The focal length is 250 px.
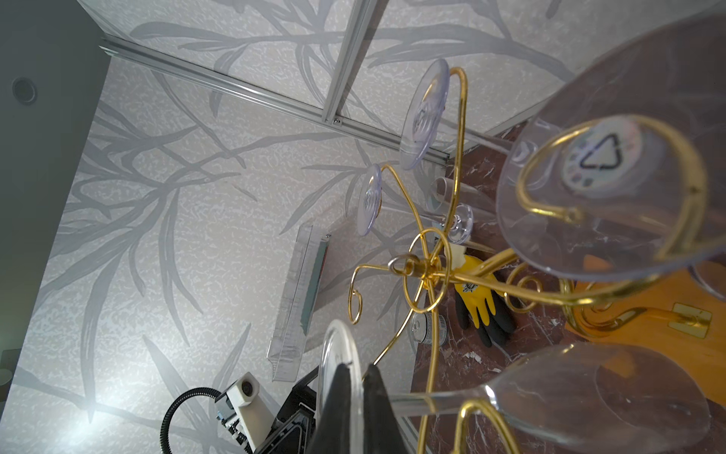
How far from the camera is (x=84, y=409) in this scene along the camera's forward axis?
1.942ft

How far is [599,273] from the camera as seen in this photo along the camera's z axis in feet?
0.22

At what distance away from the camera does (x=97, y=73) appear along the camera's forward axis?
601mm

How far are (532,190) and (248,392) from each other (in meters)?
0.40

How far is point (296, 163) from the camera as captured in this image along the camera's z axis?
0.73m

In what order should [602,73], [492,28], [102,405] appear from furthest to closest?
[102,405], [492,28], [602,73]

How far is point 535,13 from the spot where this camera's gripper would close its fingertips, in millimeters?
514

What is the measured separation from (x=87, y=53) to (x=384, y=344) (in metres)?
1.01

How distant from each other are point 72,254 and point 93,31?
478mm

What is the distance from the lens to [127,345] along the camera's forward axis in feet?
2.02

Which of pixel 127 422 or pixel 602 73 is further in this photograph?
pixel 127 422

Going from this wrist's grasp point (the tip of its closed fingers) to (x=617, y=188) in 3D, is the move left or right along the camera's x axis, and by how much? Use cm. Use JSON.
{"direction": "right", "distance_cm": 7.0}

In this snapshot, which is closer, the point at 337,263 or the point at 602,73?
the point at 602,73

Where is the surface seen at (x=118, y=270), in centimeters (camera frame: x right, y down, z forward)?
(-57.3, 9.4, 61.5)

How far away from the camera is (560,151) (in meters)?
0.09

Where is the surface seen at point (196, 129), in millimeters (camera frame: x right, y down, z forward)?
(-416, -243, 671)

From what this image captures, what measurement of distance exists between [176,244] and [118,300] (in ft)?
0.57

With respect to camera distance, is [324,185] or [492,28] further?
[324,185]

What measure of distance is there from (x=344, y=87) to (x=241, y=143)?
316 millimetres

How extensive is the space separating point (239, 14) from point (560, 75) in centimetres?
60.1

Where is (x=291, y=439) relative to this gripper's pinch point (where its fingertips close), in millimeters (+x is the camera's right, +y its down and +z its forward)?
(-71, 167, 186)

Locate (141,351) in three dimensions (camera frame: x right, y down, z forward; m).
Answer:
(-0.523, 0.282, 0.623)

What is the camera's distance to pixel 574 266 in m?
0.07

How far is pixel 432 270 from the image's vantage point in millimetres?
173

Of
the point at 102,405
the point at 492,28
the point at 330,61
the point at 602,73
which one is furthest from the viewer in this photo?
the point at 102,405

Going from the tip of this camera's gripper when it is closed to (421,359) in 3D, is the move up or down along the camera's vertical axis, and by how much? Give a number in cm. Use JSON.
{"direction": "down", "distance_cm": 28.8}

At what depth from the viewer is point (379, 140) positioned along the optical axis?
0.78 metres
